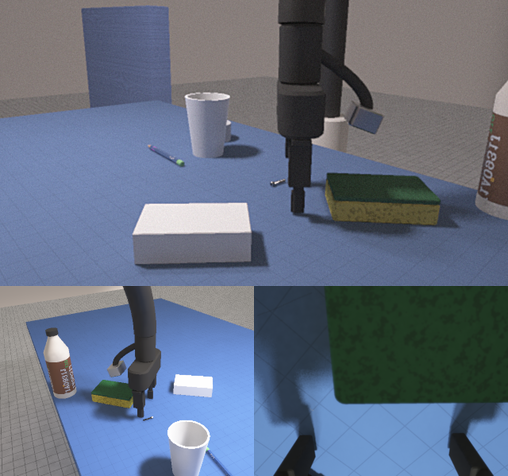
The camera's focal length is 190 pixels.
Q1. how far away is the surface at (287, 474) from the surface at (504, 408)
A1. about 0.108 m

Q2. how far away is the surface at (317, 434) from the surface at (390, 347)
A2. about 0.071 m

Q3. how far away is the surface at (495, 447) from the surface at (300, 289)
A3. about 0.127 m

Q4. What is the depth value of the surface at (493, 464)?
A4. about 0.112 m

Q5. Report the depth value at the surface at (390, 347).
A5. about 0.059 m

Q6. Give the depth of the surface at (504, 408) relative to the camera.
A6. about 0.100 m

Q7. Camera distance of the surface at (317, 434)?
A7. about 0.104 m

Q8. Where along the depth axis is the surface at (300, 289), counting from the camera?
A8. about 0.081 m

